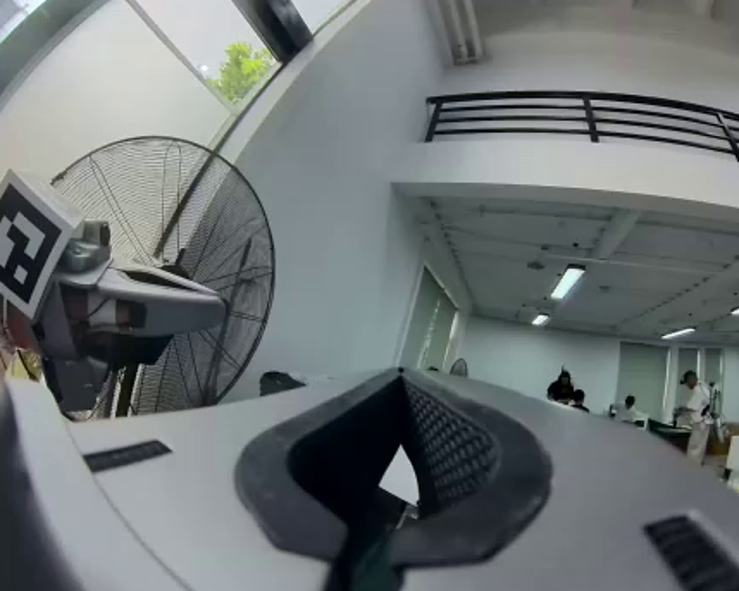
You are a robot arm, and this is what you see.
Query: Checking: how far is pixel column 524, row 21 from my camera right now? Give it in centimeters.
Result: 188.0 cm or so.
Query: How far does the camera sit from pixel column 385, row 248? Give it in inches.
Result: Estimated at 87.3 in.
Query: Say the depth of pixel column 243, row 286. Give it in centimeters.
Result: That's 96.4 cm.
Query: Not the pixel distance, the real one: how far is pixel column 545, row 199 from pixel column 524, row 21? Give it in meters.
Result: Estimated: 3.030 m.
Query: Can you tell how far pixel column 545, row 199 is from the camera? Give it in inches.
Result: It's roughly 61.0 in from the lens.
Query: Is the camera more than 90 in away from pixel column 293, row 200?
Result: no
